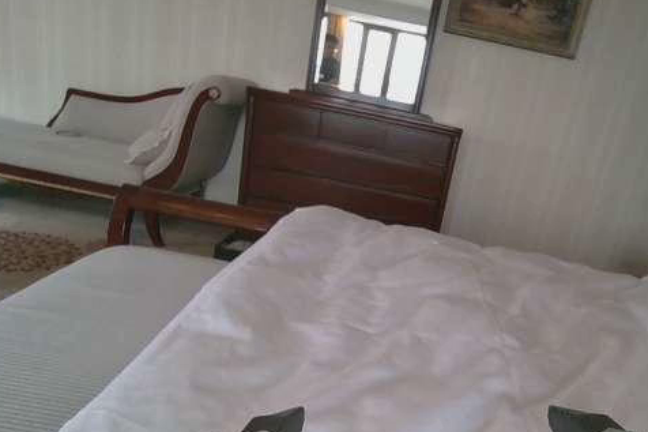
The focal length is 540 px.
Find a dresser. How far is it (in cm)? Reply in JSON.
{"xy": [349, 151], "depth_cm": 292.5}
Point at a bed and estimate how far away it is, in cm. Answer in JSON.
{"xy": [410, 330], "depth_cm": 86.5}
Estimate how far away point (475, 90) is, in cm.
327.9
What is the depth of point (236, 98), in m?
2.74
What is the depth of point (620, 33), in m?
3.17
